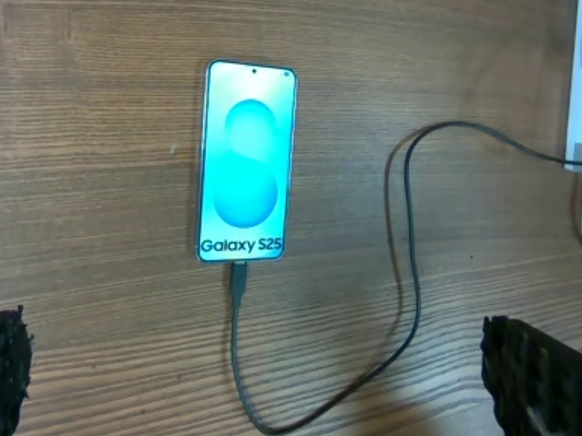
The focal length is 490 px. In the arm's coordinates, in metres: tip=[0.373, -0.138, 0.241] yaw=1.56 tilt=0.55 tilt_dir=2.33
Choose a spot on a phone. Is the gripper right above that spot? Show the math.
Phone: at (250, 90)
Going straight down, the gripper lands at: (111, 189)
Gap right in the picture ≈ 0.097 m
Gap up in the picture ≈ 0.069 m
Picture right, in the arm's axes = (cos(yaw), sin(yaw)) = (cos(1.56), sin(1.56)) = (0.011, 1.000)
Picture up, in the arm's axes = (-sin(yaw), cos(yaw)) = (-1.000, 0.011)
Move = gap right * picture right + gap up * picture up = 0.097 * (0.011, 1.000) + 0.069 * (-1.000, 0.011) = (-0.068, 0.098) m
Target = tip + move = (0.373, -0.138) + (-0.068, 0.098) = (0.305, -0.040) m
Length of the move = sqrt((-0.068)^2 + 0.098^2) = 0.119 m
Lined up (within 0.02 m)? 0.119 >= 0.02, so no
